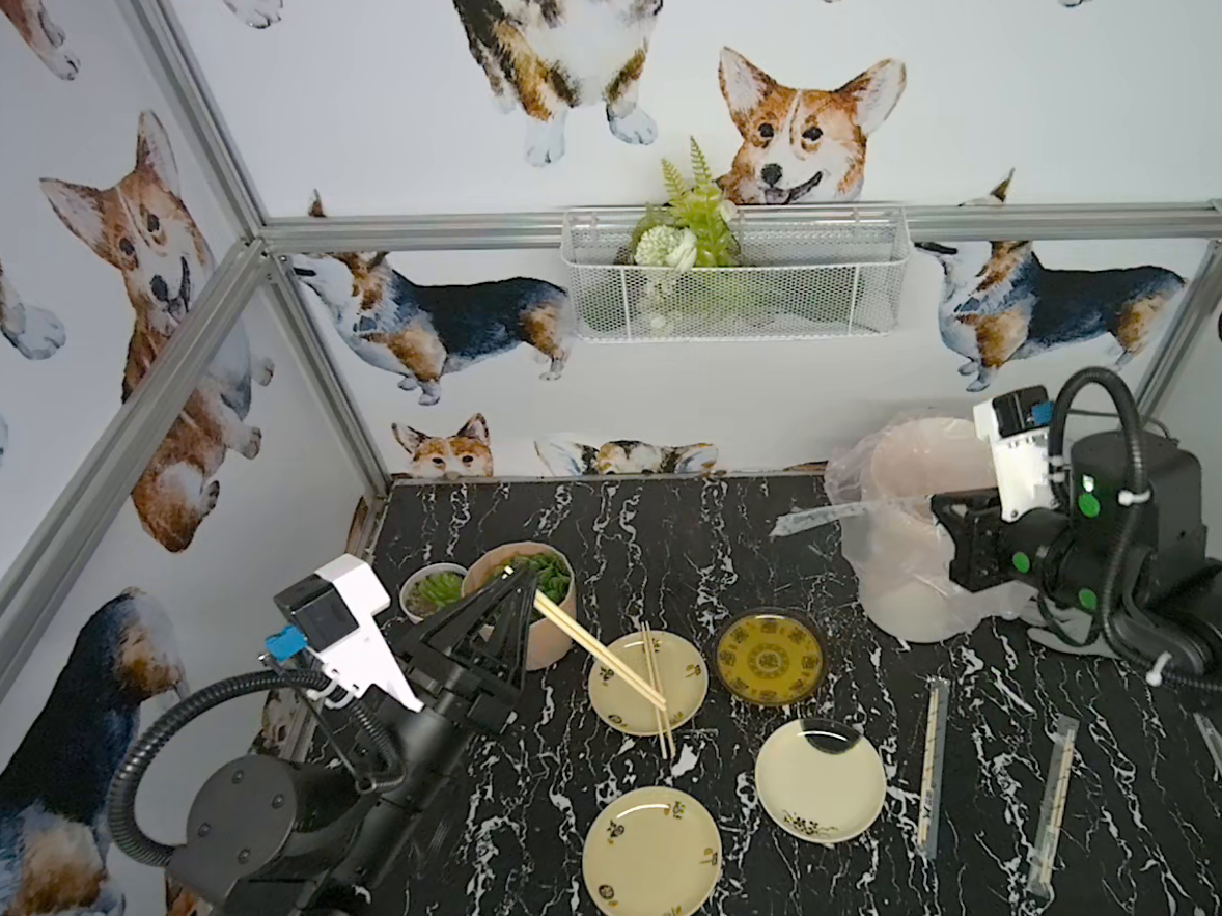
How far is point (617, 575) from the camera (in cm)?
111.9
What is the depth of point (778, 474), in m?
1.259
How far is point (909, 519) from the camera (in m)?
0.859
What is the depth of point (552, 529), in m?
1.178
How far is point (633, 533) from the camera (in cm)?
117.5
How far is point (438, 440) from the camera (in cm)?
123.6
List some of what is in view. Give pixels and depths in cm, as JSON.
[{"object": "cream plate", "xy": [649, 851], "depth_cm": 85.7}, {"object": "cream plate chipped right", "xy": [843, 790], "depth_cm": 89.7}]
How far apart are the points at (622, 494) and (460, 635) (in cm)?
78.0
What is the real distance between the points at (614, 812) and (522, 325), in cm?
66.3
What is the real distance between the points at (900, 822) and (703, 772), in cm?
23.4
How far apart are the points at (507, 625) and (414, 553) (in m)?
0.709
